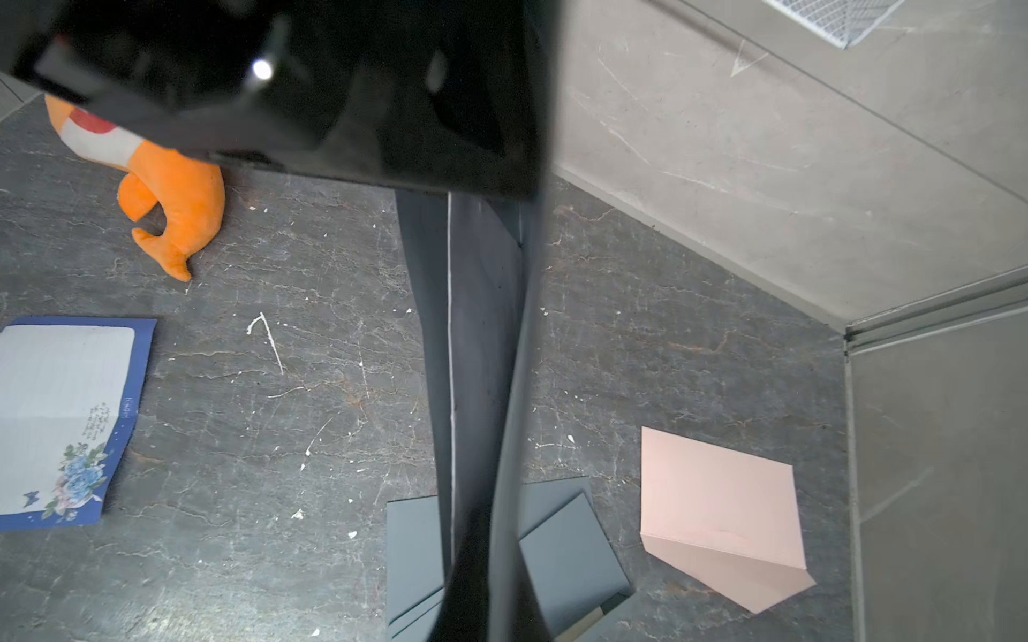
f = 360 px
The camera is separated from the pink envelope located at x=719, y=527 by forty-two centimetres.
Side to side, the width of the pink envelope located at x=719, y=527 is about fifteen centimetres.
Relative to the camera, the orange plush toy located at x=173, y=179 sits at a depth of thirty-five centimetres.
